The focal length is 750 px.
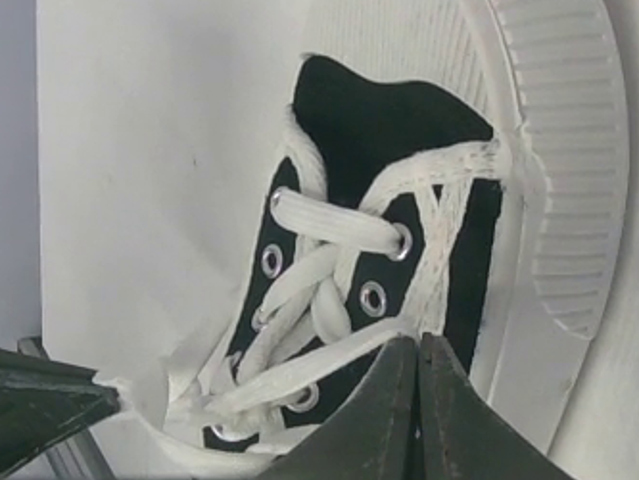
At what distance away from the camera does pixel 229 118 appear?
0.334 m

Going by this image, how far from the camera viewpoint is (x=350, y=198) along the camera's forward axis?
7.25 inches

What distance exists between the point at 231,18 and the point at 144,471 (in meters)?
0.309

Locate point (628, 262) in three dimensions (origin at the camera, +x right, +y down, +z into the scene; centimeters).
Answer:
(7.2, 0.5, 16.6)

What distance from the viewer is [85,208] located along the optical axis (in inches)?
21.38

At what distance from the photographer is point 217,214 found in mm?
355

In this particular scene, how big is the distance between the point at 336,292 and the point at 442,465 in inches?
4.09

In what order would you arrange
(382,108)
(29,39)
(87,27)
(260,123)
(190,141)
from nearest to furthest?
(382,108) < (260,123) < (190,141) < (87,27) < (29,39)

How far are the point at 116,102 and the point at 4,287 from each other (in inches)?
14.36

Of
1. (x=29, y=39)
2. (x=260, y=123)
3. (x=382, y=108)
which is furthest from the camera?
(x=29, y=39)

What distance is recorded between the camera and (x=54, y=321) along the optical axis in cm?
66.1

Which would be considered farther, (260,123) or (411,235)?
(260,123)

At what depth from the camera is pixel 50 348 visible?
68.6cm

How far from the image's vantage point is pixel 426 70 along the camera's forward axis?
0.162 metres

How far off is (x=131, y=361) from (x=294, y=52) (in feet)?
0.918

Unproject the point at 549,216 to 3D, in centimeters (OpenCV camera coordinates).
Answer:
(4.8, -0.5, 15.3)

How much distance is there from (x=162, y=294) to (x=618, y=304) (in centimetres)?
30.6

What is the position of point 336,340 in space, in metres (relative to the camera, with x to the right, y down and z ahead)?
(0.004, 0.024, 0.180)

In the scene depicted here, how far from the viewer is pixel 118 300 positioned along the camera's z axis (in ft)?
1.649

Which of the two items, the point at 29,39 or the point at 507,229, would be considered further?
the point at 29,39

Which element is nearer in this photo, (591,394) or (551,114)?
(551,114)

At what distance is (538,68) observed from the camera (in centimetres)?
15.0

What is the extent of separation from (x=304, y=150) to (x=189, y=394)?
7.0 cm
